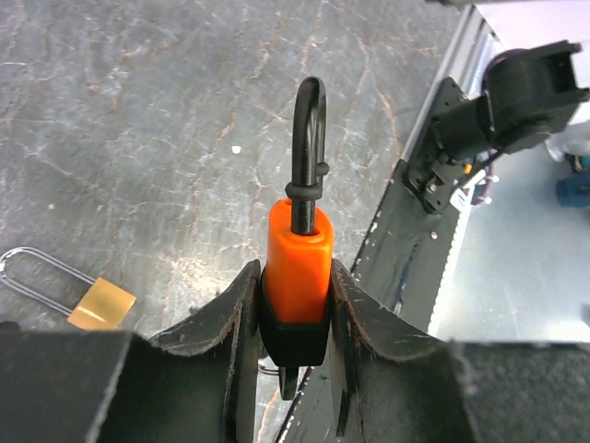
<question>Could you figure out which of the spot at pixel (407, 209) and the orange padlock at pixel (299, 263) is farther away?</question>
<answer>That's the spot at pixel (407, 209).</answer>
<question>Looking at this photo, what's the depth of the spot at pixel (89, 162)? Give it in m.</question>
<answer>It's 0.235 meters away.</answer>
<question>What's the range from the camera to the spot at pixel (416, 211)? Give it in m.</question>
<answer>It's about 0.406 meters away.</answer>
